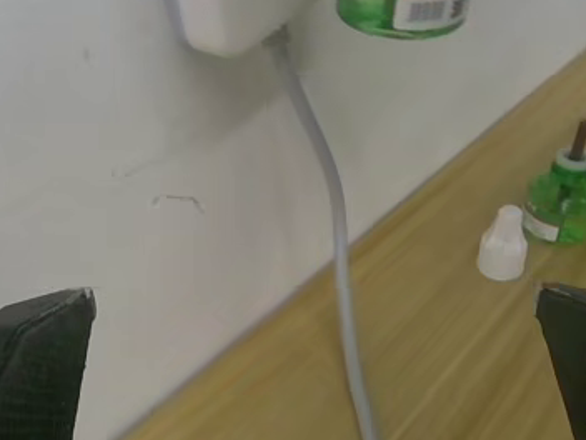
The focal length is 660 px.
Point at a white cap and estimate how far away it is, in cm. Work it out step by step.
Pixel: (505, 245)
Edges: (498, 281), (512, 205)
Size in pixels = sqrt((512 - 498)**2 + (281 - 205)**2) = 77 px
Physical size ~ 4.6 cm
Depth = focal length * physical size / size in pixels = 660 * 4.6 / 77 = 39.4 cm
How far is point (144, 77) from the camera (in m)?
0.242
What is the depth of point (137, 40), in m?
0.233
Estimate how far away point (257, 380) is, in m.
0.345
